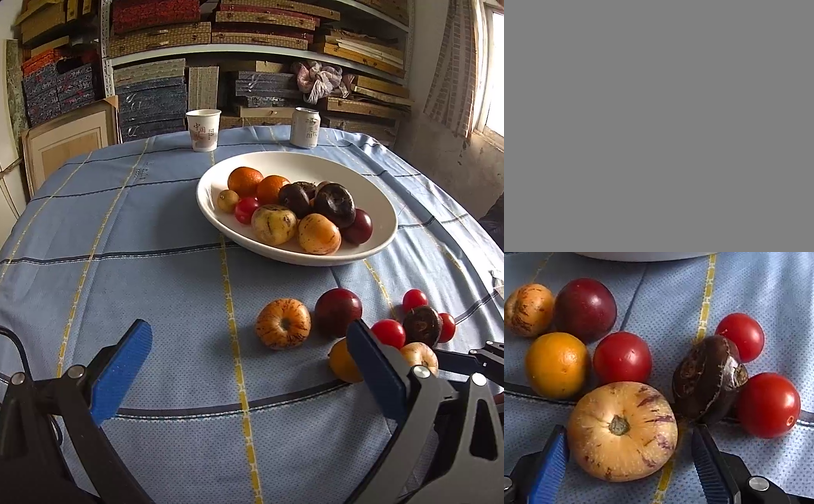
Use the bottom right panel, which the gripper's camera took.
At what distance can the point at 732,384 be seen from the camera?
0.364 ft

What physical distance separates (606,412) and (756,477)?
0.063m

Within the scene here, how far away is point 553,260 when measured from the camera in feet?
0.751

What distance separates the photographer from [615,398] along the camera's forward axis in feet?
0.369

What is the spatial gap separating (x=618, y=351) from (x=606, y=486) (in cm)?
6.5

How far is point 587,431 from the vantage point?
0.107 metres

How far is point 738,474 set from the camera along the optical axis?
84 mm

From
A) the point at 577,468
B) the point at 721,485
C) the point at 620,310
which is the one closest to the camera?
the point at 721,485

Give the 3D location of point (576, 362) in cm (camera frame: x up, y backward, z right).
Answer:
(0.7, -13.3, -4.1)

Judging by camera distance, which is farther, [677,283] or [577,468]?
[677,283]

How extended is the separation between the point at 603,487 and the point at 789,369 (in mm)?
114

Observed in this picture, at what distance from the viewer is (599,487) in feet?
0.396

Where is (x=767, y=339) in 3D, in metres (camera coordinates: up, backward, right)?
(0.022, -0.154, 0.065)

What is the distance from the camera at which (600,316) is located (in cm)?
15.2

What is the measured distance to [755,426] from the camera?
0.113 meters

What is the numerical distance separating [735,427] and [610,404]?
61 millimetres

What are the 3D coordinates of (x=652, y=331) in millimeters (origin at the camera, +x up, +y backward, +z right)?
(28, -168, -4)

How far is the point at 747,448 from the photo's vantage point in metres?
0.122

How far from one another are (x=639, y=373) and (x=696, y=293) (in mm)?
82

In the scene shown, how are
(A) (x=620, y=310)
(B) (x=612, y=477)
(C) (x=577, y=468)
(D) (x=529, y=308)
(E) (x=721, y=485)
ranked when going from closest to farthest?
1. (E) (x=721, y=485)
2. (B) (x=612, y=477)
3. (C) (x=577, y=468)
4. (D) (x=529, y=308)
5. (A) (x=620, y=310)

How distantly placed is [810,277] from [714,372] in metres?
0.132

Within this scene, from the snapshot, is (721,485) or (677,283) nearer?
(721,485)
